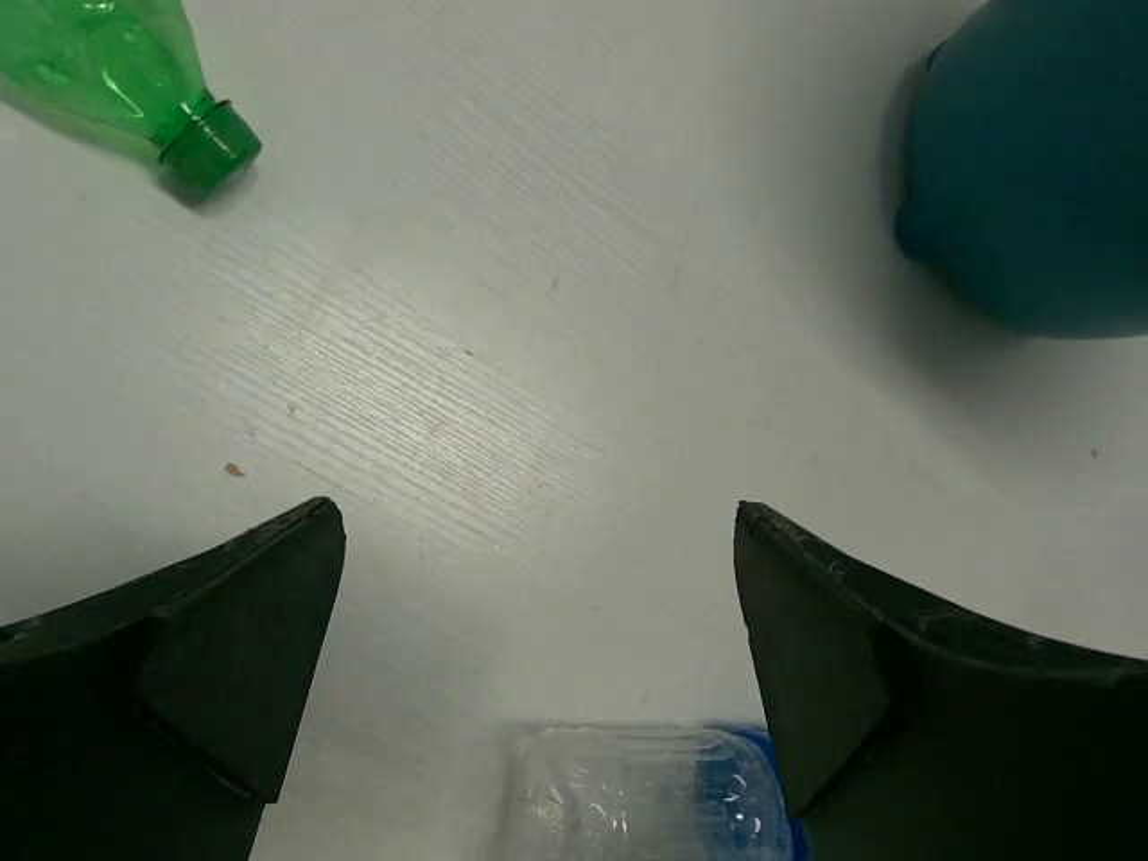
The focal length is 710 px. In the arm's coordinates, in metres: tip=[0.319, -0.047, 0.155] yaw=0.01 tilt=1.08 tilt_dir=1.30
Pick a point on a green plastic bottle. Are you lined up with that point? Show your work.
Green plastic bottle: at (113, 63)
Going straight down, the gripper lands at: (381, 520)
Gap right in the picture: about -0.099 m
Gap up in the picture: about 0.146 m
Picture right, in the arm's axes = (cos(yaw), sin(yaw)) = (cos(0.01), sin(0.01)) = (1.000, 0.010)
Picture up, in the arm's axes = (-sin(yaw), cos(yaw)) = (-0.010, 1.000)
Move = gap right * picture right + gap up * picture up = -0.099 * (1.000, 0.010) + 0.146 * (-0.010, 1.000) = (-0.100, 0.145) m
New position = tip + move = (0.319, -0.047) + (-0.100, 0.145) = (0.219, 0.098) m
Length of the move = sqrt((-0.100)^2 + 0.145^2) = 0.176 m
Lined up (within 0.02 m)? 0.176 >= 0.02, so no
